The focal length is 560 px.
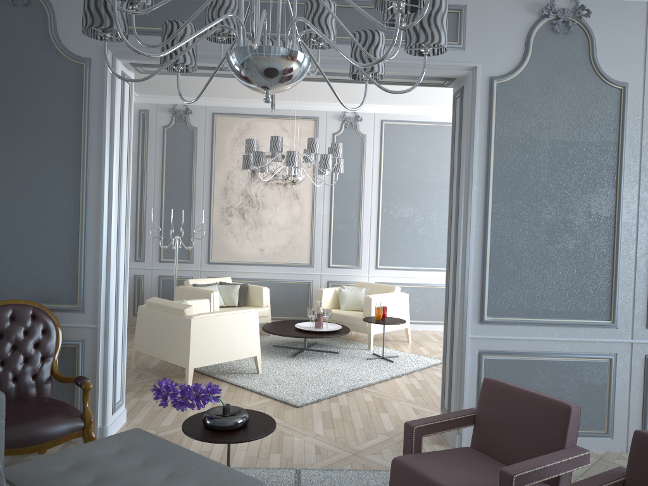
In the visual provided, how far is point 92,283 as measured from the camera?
3202 mm

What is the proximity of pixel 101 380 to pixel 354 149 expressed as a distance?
4.43m

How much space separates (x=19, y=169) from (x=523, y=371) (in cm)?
313

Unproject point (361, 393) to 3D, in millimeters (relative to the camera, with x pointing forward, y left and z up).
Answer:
(4291, -283, -1229)

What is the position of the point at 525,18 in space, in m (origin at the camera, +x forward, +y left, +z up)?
(3.26, -1.17, 1.25)

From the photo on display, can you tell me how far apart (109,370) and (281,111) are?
4326 mm

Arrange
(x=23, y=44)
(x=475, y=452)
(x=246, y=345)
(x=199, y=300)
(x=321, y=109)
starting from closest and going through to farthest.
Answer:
1. (x=475, y=452)
2. (x=23, y=44)
3. (x=246, y=345)
4. (x=199, y=300)
5. (x=321, y=109)

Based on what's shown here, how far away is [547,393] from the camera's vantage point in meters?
3.32

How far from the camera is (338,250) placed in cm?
690

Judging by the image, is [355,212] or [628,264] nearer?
[628,264]

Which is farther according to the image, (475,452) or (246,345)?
(246,345)

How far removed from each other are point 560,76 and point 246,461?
111 inches

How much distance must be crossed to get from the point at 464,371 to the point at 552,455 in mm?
1201

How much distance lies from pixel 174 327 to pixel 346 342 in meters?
2.23

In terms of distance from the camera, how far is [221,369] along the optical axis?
189 inches

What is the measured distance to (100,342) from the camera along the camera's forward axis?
10.5 feet

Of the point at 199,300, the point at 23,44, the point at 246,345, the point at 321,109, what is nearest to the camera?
the point at 23,44

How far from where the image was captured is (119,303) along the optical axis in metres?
3.37

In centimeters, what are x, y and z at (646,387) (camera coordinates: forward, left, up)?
(333, -191, -92)

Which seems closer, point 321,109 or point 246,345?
point 246,345

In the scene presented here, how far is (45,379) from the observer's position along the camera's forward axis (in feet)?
9.83

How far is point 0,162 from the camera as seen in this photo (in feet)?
10.4

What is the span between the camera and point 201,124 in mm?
6810
